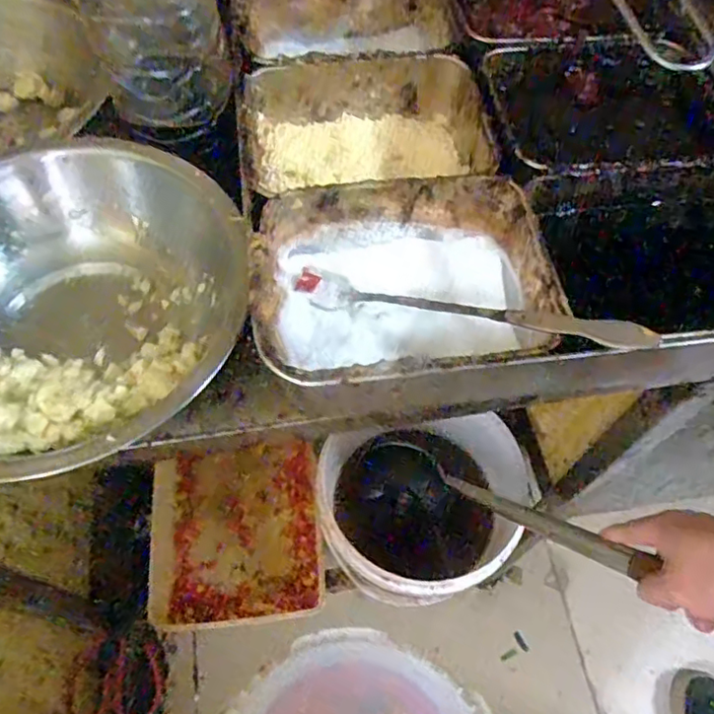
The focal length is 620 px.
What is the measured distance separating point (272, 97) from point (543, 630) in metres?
0.942

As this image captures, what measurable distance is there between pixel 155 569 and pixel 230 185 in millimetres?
616

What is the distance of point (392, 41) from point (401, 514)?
0.445 meters

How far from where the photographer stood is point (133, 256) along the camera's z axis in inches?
14.00

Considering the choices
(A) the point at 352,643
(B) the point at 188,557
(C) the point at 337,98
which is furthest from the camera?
(B) the point at 188,557

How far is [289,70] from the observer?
1.212 feet

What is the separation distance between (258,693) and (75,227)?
404 mm

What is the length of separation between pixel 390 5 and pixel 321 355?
282 mm

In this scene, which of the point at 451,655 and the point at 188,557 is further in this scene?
the point at 451,655

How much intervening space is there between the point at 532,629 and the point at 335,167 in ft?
2.926

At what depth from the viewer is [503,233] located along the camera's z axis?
13.35 inches

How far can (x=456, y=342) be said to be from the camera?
1.100 ft

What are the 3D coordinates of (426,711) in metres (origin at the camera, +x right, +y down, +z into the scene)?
(0.057, 0.292, 0.510)

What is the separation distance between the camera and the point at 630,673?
979 millimetres

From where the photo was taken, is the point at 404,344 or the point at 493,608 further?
the point at 493,608

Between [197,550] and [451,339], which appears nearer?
[451,339]

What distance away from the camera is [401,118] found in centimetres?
39.8

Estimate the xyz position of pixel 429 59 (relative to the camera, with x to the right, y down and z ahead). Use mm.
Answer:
(44, -180, 374)

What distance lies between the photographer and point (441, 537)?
64.7cm

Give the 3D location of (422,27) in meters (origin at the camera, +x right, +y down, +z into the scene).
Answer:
(0.048, -0.243, 0.456)

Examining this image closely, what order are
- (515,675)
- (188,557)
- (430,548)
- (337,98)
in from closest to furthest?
(337,98), (430,548), (188,557), (515,675)

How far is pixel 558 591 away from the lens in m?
1.028

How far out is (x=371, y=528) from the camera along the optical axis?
645 millimetres
